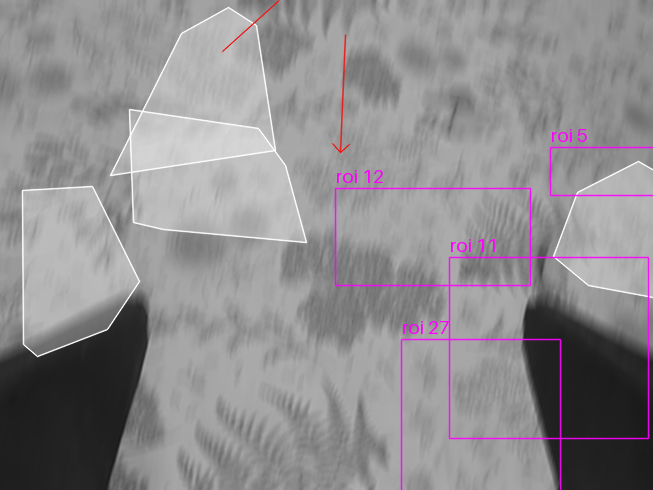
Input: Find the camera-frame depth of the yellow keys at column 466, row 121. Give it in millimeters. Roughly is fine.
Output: 559 mm
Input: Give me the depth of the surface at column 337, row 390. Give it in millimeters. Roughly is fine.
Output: 420 mm
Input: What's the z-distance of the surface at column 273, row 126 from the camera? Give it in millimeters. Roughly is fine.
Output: 494 mm
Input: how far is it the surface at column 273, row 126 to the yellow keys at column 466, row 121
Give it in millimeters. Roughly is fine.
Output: 181 mm
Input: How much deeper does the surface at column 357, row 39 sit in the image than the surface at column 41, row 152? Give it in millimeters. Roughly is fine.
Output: 142 mm
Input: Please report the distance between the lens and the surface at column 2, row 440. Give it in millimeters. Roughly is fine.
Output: 91 mm
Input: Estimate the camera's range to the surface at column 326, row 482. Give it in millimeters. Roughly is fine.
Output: 393 mm
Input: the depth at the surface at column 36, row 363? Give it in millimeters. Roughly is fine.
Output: 103 mm
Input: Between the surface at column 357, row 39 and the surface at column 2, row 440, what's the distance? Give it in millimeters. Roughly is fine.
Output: 527 mm
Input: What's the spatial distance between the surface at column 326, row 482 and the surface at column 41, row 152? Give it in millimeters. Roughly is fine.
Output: 286 mm
